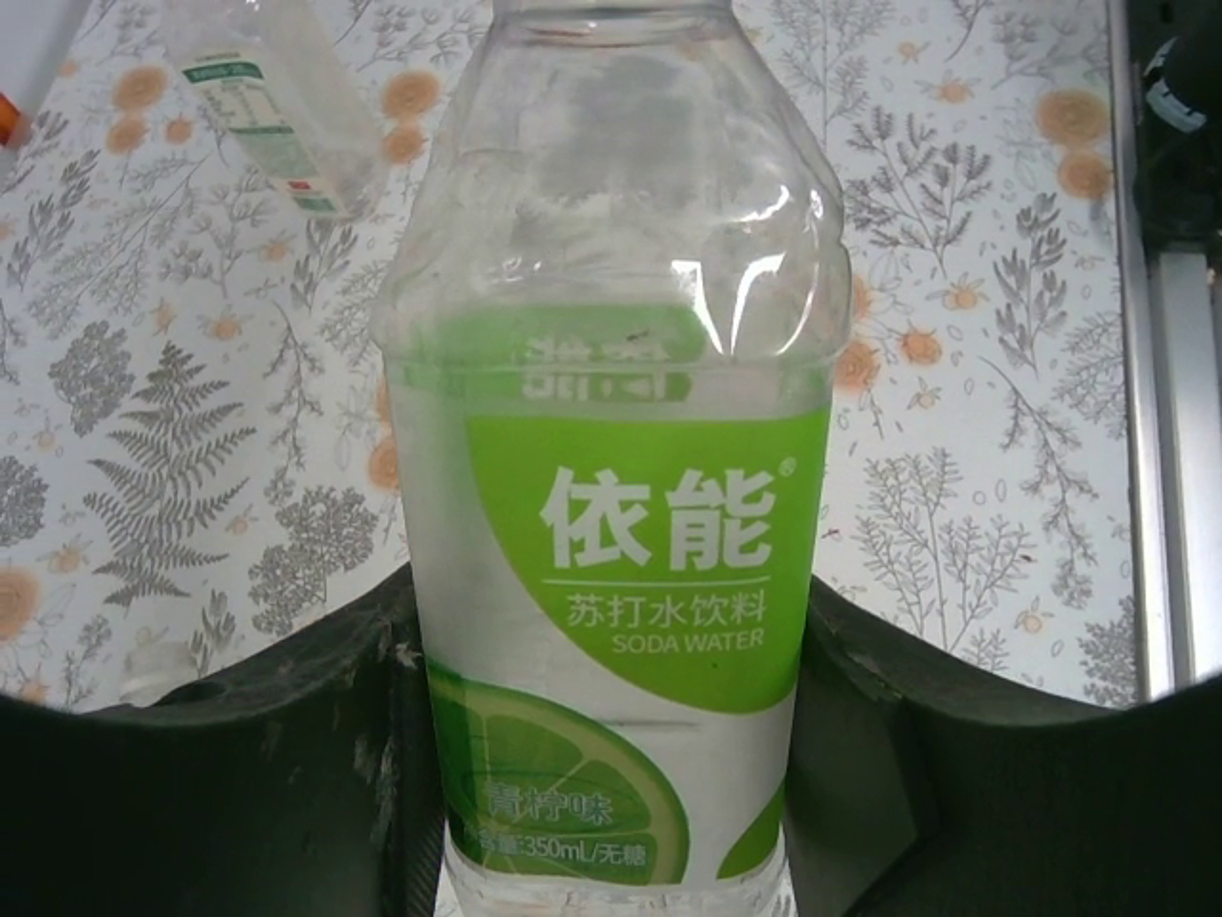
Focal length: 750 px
**Which is nearer to bumping into the top border of the picture: the green label at [655, 535] or the green-and-white label at [231, 81]?**
the green-and-white label

**With scissors working down from the picture's top, which of the green-and-white label at [231, 81] or the green label at [655, 535] do they reach first?**
the green-and-white label

**Suppose this photo were printed on window glass so it reads correctly from indoors. Seen from outdoors, is the green label at [655, 535] to the right or left of the green-and-white label at [231, 81]?**
left

**Which way would a fan aimed from the green-and-white label at [231, 81] at the green label at [655, 535] push the air, right or left as seen by the camera?**
right

